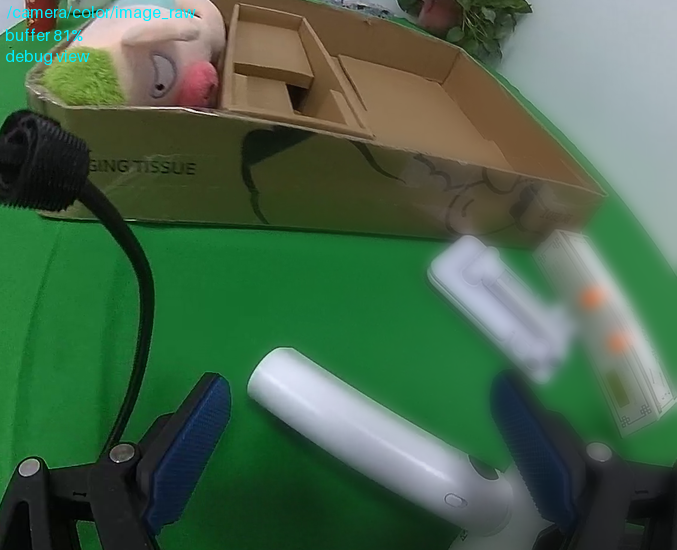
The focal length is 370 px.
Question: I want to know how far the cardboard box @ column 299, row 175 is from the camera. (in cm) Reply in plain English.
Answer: 18.9 centimeters, roughly.

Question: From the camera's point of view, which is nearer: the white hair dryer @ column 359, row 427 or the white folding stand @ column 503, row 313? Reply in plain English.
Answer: The white hair dryer is nearer the lens.

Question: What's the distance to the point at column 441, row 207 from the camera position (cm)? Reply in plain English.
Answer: It's about 23.3 centimeters away.

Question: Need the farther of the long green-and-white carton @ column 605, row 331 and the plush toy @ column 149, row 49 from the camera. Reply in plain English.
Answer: I think the long green-and-white carton.

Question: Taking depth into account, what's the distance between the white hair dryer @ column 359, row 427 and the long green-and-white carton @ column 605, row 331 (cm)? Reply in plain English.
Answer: Around 21.5 centimeters, point to point.

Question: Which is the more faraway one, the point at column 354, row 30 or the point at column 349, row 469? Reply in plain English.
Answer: The more distant is the point at column 354, row 30.

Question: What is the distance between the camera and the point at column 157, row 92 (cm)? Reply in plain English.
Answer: The point at column 157, row 92 sits about 16.6 centimeters away.

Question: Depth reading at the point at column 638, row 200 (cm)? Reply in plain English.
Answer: Estimated at 56.6 centimeters.

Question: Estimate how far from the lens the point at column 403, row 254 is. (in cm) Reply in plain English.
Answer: About 24.2 centimeters from the camera.

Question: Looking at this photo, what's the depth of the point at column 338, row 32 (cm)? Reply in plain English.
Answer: I'd say 42.4 centimeters.

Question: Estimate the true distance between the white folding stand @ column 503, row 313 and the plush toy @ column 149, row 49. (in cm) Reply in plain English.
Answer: 25.9 centimeters or so.

